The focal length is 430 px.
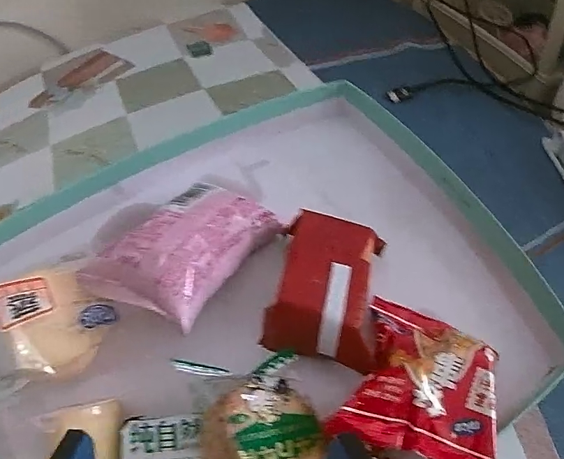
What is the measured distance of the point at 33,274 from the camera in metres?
0.182

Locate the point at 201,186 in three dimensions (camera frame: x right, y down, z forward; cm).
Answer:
(-4.2, -2.4, 22.7)

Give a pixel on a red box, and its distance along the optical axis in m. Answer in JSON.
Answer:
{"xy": [326, 292], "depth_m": 0.189}

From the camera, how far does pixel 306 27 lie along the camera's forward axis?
1.311 ft

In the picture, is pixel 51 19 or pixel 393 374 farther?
pixel 51 19

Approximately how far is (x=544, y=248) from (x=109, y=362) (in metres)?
0.275

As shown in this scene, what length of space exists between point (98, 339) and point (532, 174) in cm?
31.5

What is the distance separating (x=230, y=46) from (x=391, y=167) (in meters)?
0.198

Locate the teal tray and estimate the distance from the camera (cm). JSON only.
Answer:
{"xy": [536, 283], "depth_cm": 20.2}

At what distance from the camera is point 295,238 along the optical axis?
20.9cm

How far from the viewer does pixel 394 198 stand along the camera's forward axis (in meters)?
0.262

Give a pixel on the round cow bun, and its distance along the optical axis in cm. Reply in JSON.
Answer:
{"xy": [266, 446], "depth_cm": 14.3}

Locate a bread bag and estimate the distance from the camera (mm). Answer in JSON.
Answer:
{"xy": [40, 320], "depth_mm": 163}

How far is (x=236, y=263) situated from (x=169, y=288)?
0.046m

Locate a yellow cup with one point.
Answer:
(82,425)

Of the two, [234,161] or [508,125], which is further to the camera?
[508,125]

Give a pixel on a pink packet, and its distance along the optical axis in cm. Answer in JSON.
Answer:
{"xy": [186, 250], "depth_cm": 17.9}

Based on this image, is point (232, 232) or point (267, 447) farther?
point (232, 232)

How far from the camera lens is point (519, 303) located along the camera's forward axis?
21.5cm

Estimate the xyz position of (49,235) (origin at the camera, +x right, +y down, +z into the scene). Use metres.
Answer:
(-0.142, -0.001, 0.238)

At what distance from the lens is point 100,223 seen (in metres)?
0.248

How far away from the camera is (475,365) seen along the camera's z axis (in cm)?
15.5

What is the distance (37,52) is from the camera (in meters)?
0.378
